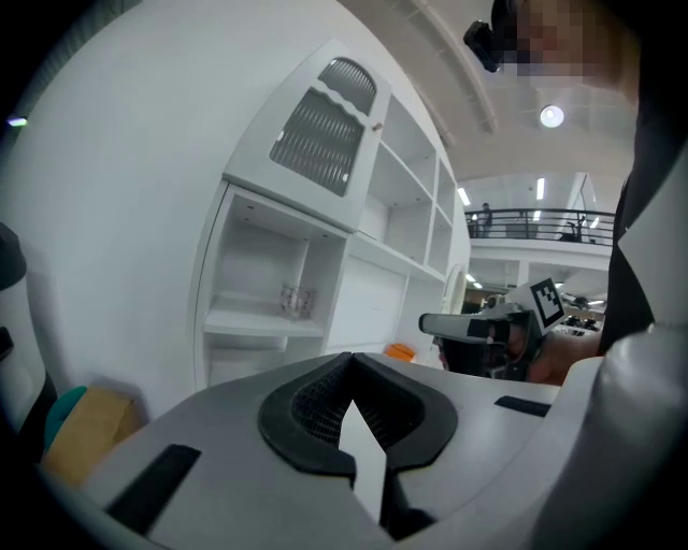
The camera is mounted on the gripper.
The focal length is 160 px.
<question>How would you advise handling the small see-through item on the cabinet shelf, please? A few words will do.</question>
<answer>Grip it gently and keep it steady.</answer>
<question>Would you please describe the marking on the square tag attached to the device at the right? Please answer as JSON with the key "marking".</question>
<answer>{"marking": "black and white fiducial-style pattern"}</answer>
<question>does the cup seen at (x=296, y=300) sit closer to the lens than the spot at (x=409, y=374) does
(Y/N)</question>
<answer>N</answer>
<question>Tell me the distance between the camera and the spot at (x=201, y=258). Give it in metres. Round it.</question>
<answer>0.21</answer>
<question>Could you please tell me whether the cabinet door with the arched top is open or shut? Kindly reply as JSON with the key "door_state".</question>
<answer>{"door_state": "shut"}</answer>
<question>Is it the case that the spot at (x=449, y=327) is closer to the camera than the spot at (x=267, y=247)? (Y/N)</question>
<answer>Y</answer>
